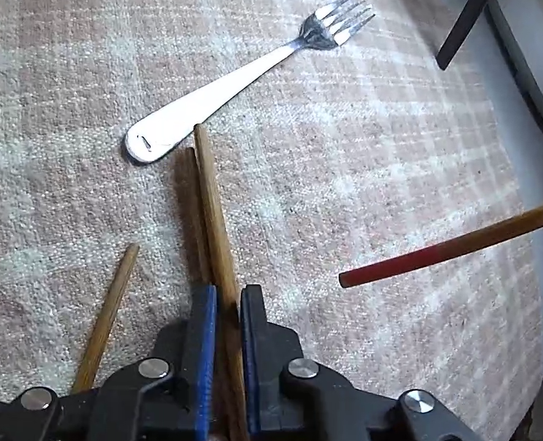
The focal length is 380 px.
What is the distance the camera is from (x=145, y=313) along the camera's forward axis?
122 millimetres

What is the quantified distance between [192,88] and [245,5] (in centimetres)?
6.6

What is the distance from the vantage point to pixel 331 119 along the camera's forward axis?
187 mm

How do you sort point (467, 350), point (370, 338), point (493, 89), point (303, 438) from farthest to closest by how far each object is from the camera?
point (493, 89) → point (467, 350) → point (370, 338) → point (303, 438)

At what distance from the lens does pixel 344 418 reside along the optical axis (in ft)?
0.216

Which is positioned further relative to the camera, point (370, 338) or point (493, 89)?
point (493, 89)

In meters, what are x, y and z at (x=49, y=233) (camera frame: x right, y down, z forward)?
(-0.073, 0.005, 0.109)

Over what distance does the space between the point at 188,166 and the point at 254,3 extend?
103 millimetres

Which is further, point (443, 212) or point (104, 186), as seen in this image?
point (443, 212)

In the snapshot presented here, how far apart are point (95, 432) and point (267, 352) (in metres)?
0.045

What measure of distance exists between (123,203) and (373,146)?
5.39 inches

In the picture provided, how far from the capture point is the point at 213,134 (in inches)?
5.88

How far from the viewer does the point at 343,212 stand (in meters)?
0.179

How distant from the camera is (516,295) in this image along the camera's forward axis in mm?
281

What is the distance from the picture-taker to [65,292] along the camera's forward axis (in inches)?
4.27

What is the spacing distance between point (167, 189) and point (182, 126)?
1.06 inches

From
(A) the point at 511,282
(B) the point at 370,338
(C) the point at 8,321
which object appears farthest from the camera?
(A) the point at 511,282

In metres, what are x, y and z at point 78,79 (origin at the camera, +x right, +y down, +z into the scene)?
(-0.072, -0.053, 0.121)

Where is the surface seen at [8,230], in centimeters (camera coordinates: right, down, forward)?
(-8.5, 0.4, 10.1)

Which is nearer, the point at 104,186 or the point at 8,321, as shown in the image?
the point at 8,321

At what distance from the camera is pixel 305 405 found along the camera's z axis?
0.073m

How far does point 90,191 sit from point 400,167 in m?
0.168

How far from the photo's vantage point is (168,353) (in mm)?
84
